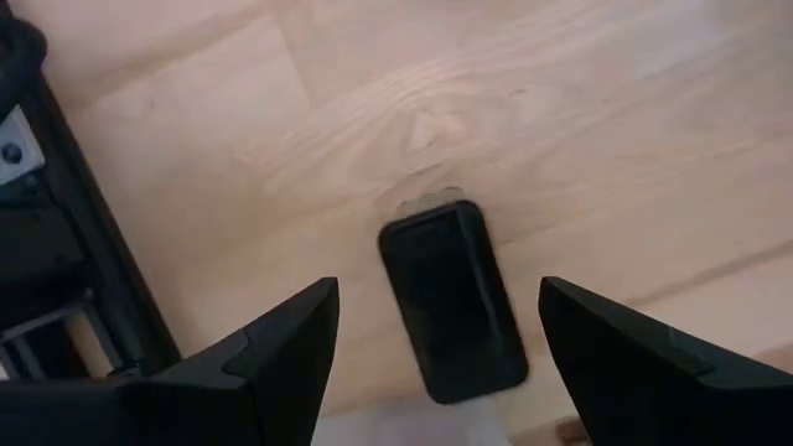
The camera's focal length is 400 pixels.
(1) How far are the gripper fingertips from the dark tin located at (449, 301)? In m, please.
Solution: 0.005m
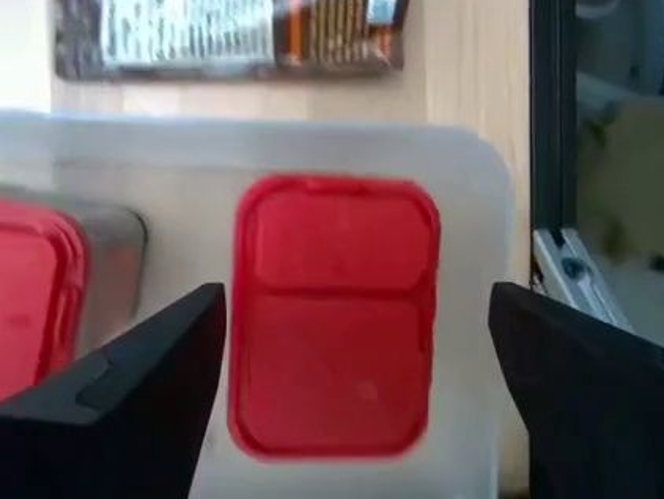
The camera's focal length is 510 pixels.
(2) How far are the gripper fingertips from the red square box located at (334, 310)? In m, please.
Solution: 0.005m
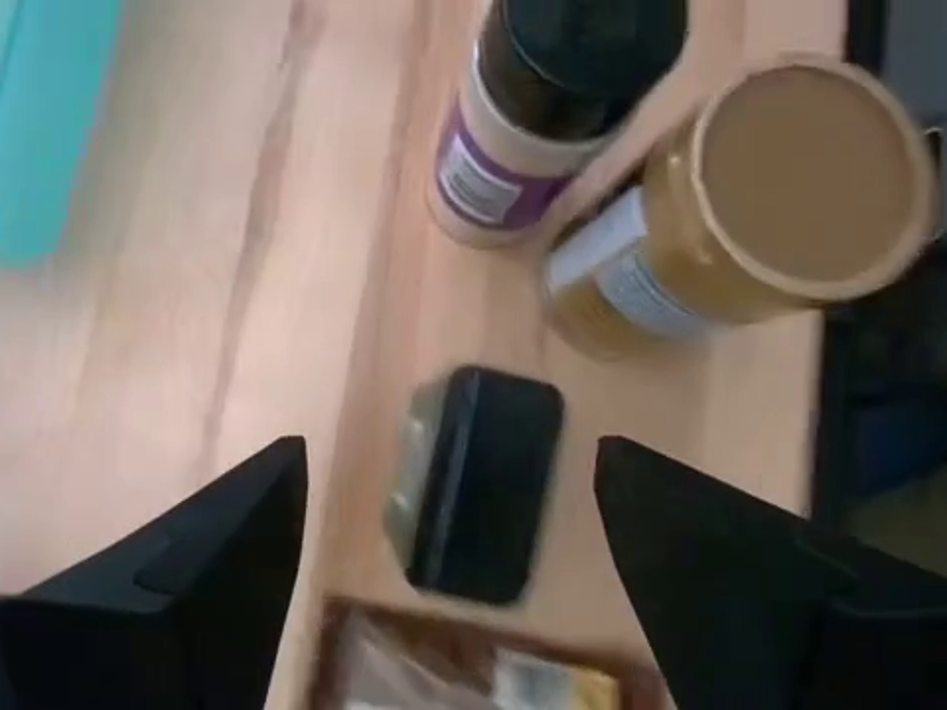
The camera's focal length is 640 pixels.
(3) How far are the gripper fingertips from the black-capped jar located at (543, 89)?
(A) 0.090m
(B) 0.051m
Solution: A
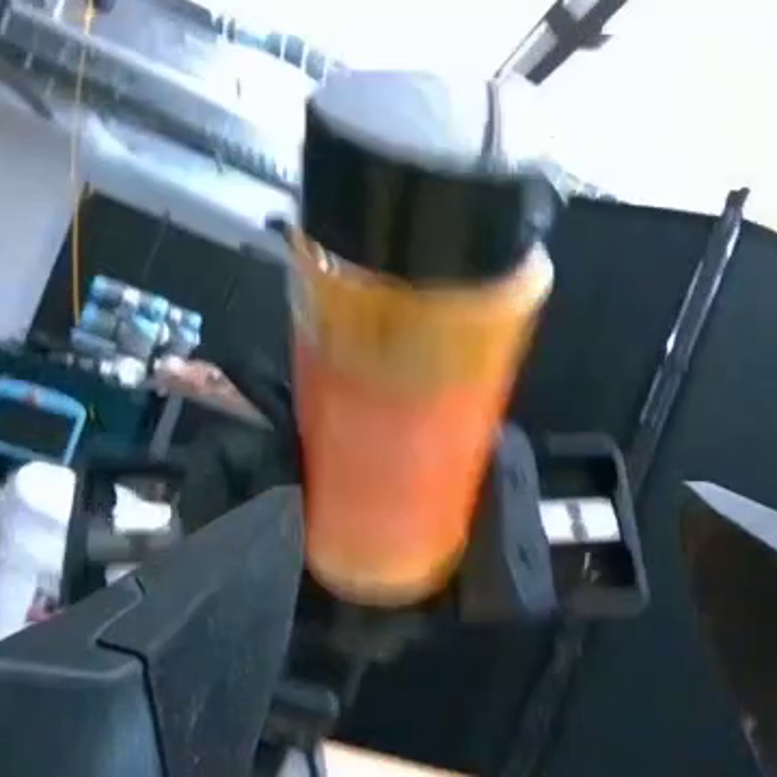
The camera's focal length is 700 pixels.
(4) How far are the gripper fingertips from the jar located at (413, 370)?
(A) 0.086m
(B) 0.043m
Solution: B
